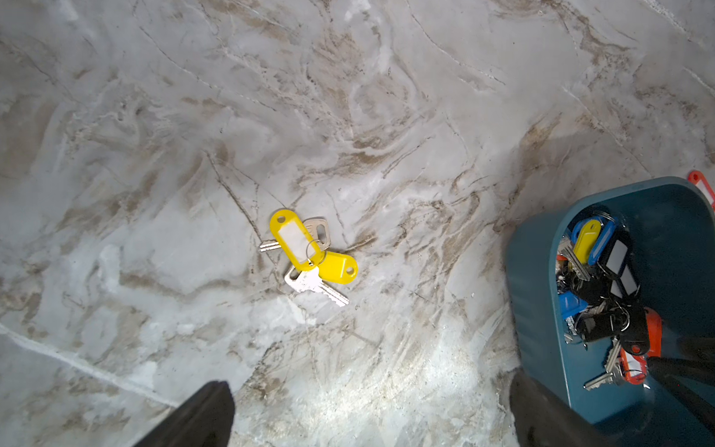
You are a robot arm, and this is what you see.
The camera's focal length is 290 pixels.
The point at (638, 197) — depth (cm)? 24.3
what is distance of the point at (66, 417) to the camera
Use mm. 204
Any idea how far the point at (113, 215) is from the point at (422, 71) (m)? 0.252
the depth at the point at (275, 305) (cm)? 22.7
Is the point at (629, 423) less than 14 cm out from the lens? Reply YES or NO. NO
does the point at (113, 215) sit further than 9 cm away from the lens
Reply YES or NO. YES
